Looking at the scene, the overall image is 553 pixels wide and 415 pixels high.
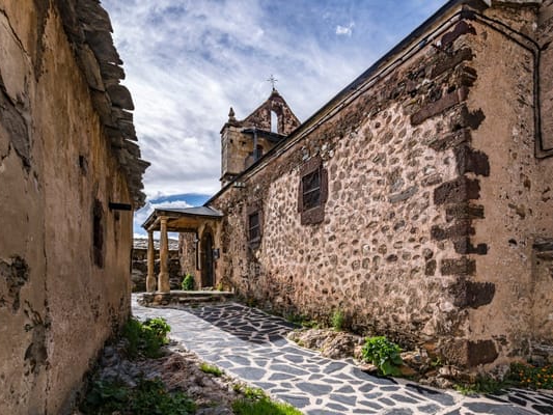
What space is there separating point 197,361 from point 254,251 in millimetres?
5378

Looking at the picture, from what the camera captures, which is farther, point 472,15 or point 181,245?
point 181,245

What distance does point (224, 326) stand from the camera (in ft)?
25.7

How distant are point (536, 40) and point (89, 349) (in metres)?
6.62

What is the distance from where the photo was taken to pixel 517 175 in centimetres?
474

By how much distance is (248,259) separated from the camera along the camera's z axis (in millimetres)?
10690

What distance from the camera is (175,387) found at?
3700 mm

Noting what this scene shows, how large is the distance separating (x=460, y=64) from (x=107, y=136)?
433 centimetres

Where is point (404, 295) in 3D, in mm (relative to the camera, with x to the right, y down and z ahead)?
(1719, 1184, 4961)

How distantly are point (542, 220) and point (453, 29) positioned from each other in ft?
8.84

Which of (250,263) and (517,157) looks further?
(250,263)

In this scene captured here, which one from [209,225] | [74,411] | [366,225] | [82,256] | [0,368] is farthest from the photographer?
[209,225]

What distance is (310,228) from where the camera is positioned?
7.45 m

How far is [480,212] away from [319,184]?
11.1ft

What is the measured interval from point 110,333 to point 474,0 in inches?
246

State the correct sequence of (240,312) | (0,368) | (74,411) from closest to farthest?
(0,368), (74,411), (240,312)

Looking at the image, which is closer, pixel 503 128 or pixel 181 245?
pixel 503 128

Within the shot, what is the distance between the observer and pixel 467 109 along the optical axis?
436 cm

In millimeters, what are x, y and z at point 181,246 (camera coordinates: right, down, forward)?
(-5133, 2092, 19368)

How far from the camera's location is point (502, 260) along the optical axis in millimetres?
4476

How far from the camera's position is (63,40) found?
2.40 m

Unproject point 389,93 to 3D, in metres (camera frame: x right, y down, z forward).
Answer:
(1.70, -1.72, 5.55)

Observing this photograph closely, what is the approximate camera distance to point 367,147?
5.93 metres
